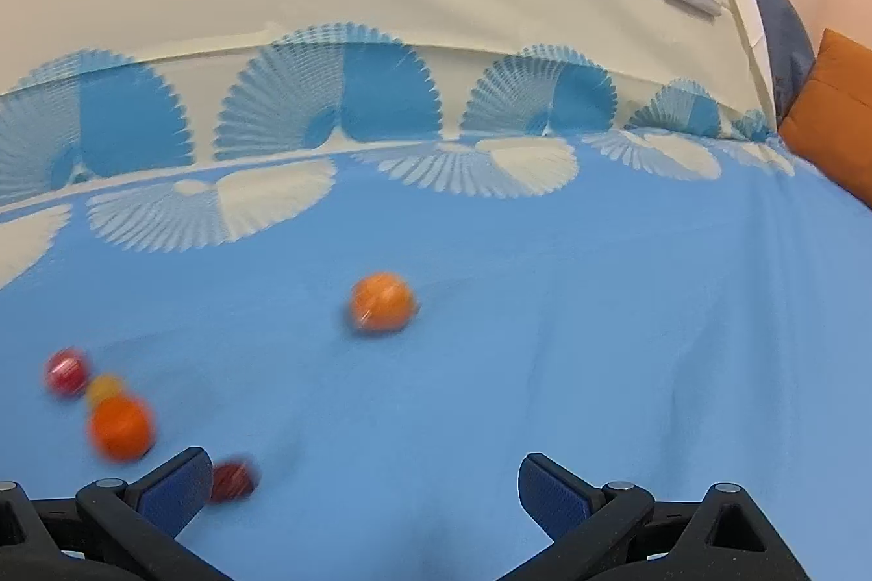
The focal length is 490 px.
Q1. To reach the dark red fruit located at (234, 481), which way would the wrapped orange fruit located at (382, 302) need to slide across the image, right or left?
A1. Left.

Q2. Would you say the wrapped orange fruit located at (382, 302) is wider than 60 mm?
A2. No.

Q3. To get to the dark red fruit located at (234, 481), does the wrapped orange fruit located at (382, 302) need to travel up or down in the frame?
A3. Down.

